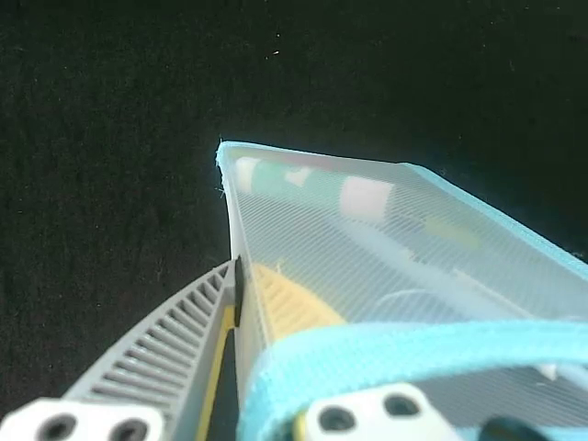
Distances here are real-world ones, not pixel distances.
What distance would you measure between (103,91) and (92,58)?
0.72 inches

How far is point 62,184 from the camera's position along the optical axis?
22.6 cm

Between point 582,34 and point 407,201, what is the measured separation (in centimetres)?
14.9

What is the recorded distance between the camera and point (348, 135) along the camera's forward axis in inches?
9.17

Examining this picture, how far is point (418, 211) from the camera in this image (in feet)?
0.67

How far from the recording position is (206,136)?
22.9 cm

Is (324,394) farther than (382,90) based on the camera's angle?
No

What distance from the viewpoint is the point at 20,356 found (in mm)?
230

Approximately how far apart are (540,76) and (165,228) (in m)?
0.23

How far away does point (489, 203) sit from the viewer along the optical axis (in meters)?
0.24

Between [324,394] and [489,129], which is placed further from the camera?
[489,129]

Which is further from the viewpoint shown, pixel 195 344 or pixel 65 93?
pixel 65 93

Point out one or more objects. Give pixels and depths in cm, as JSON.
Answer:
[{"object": "stationery", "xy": [276, 177], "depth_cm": 21.6}]

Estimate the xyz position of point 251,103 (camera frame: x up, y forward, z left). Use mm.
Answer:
(61, 229, 18)

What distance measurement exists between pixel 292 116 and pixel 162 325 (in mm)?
158

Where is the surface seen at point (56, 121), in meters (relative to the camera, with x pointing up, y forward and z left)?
(0.050, 0.225, 0.122)

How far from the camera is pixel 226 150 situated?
0.23 metres

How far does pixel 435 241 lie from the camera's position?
189mm
